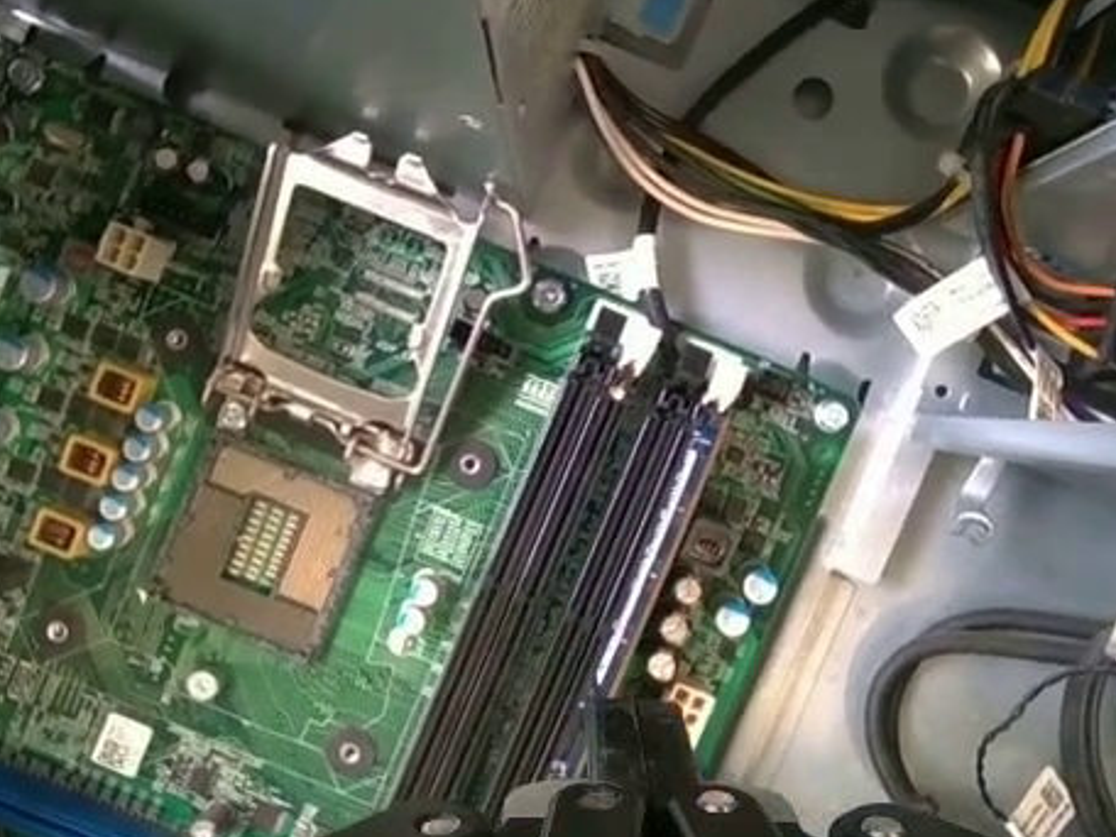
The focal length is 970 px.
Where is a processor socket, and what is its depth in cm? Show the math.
Location: (263, 544)
Endpoints: (183, 517), (346, 578)
Size in pixels = √((346 − 183)² + (578 − 517)²) = 174 px
Physical size ≈ 4.0 cm
Distance from the camera = focal length × physical size / size in pixels = 970 × 4.0 / 174 = 22.3 cm
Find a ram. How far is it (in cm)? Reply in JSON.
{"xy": [642, 569], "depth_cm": 20.3}
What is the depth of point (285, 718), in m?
0.229
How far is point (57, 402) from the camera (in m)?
0.225
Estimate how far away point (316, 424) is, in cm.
22.5
